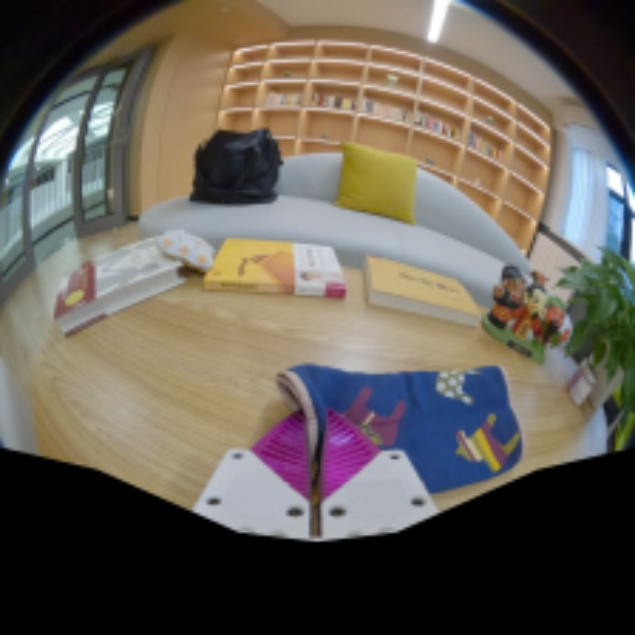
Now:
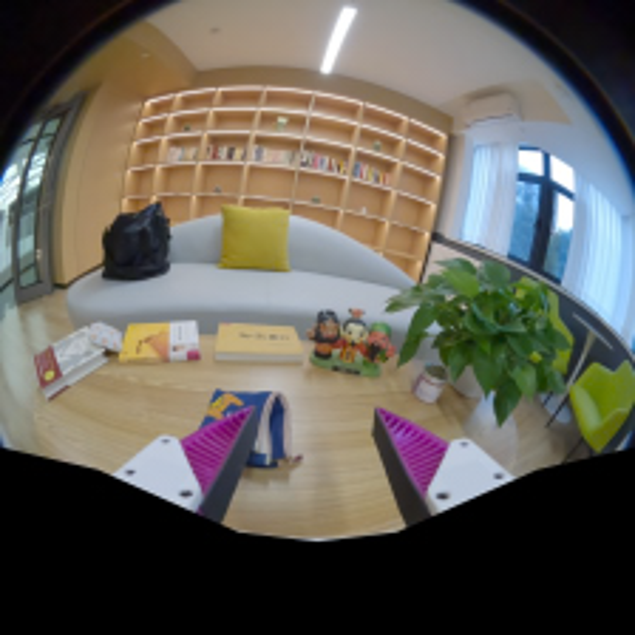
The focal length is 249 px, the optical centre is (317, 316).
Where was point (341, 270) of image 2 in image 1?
[466, 236]
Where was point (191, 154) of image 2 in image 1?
[294, 100]
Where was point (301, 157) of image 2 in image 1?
[415, 117]
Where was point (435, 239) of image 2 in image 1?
[540, 230]
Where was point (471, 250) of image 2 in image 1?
[573, 251]
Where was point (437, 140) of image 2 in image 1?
[543, 131]
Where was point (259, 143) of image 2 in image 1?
[369, 97]
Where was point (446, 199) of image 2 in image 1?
[552, 192]
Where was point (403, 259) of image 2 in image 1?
hidden
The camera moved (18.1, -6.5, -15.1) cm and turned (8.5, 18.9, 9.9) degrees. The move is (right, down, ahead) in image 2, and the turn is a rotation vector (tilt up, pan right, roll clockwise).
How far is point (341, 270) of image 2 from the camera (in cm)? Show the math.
Same point in image 1: (466, 236)
Lens distortion: too large to triangulate
Depth ~ 154.6 cm
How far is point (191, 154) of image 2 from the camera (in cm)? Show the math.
Same point in image 1: (294, 100)
Lens distortion: too large to triangulate
Depth ~ 214.8 cm
